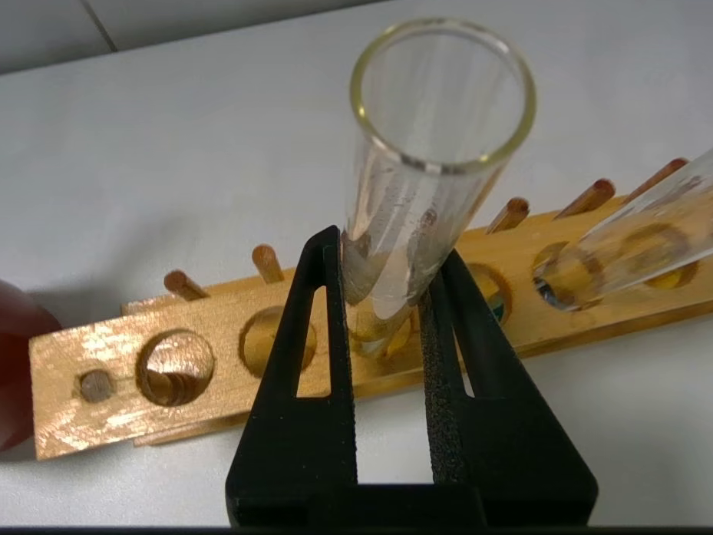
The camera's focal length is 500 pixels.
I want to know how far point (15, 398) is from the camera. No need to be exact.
186 millimeters
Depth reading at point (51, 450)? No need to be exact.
135 millimeters
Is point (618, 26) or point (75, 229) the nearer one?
point (75, 229)
